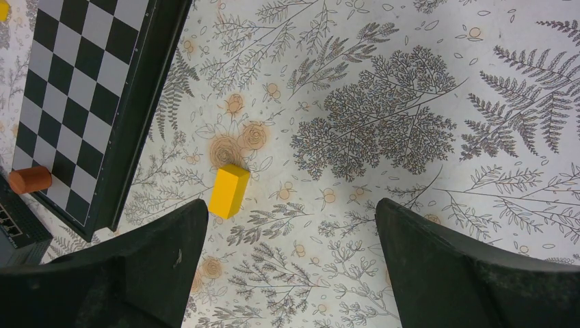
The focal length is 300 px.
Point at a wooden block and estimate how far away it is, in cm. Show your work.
Location: (232, 177)
Edges: (220, 216), (236, 166)
Apparent size = sqrt((236 - 220)^2 + (216 - 166)^2) = 52 px
True size: about 5.4 cm
Distance from the camera = focal length * true size / apparent size = 300 * 5.4 / 52 = 31.2 cm
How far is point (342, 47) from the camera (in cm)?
26.1
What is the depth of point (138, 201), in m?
0.38
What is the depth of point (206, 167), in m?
0.33
